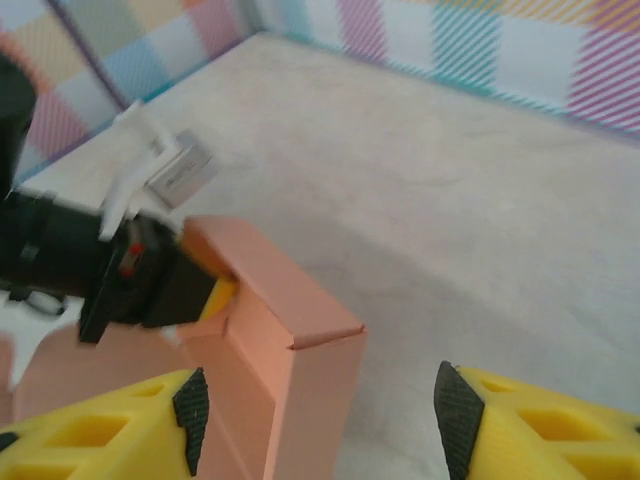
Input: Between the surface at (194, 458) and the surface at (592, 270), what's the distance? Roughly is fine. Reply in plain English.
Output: 32 centimetres or so.
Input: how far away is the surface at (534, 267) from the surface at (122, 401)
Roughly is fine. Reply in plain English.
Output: My estimate is 32 centimetres.
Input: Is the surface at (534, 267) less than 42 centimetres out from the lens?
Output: Yes.
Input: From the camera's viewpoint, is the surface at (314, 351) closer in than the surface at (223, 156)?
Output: Yes.
